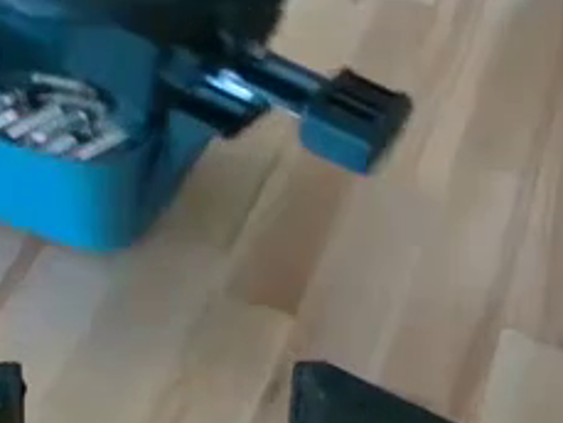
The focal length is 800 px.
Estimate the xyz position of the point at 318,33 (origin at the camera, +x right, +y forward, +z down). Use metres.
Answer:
(0.020, 0.553, -0.117)

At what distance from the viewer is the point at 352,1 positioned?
580mm

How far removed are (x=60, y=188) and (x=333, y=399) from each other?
11.01 inches

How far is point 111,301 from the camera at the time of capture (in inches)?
15.21

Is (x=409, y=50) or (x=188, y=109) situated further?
(x=409, y=50)

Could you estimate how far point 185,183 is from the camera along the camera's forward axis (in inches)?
17.60

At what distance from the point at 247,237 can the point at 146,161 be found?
0.272ft

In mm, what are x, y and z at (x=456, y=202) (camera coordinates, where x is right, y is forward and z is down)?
(88, 453, -4)

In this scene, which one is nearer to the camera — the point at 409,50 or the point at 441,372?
the point at 441,372

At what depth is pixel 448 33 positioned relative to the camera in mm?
558

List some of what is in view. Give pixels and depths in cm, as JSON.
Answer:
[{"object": "blue bin", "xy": [45, 183], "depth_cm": 35.3}]

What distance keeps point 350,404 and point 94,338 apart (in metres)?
0.296

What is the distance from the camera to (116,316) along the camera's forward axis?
1.249 feet

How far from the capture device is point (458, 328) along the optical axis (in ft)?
1.292

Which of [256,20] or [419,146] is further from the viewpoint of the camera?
[419,146]

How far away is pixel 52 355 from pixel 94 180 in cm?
8.6

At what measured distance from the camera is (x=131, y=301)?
0.388 metres

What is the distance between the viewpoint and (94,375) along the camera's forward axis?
14.02 inches
